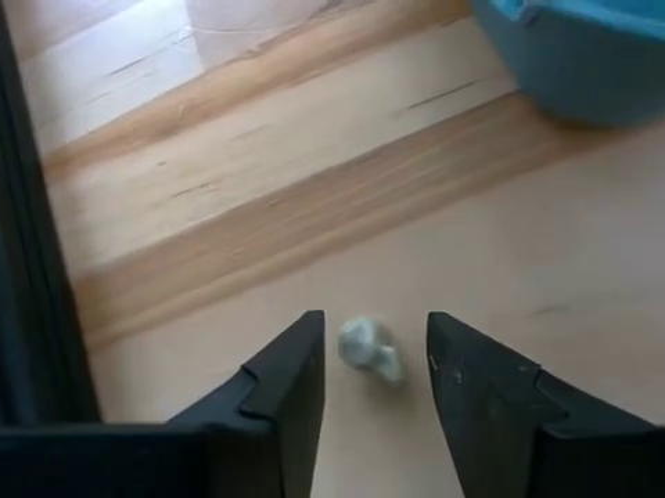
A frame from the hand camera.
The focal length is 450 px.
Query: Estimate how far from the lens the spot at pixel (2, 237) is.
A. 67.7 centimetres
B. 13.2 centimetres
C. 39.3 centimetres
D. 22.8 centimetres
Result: B
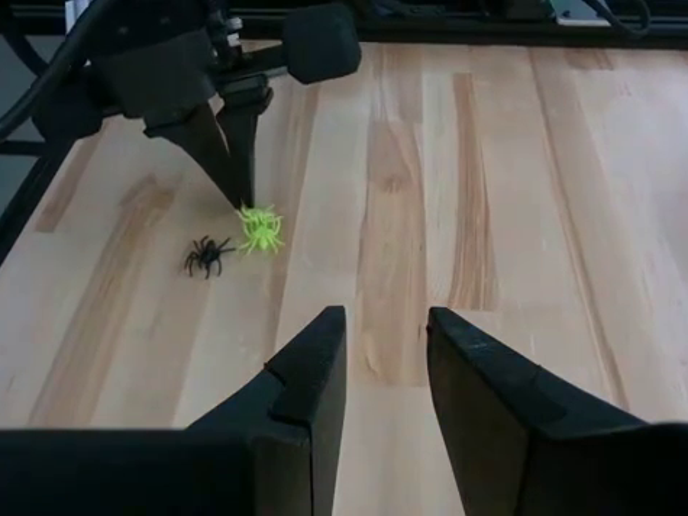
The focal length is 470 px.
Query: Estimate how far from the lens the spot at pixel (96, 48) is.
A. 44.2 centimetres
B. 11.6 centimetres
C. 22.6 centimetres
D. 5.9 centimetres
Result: C
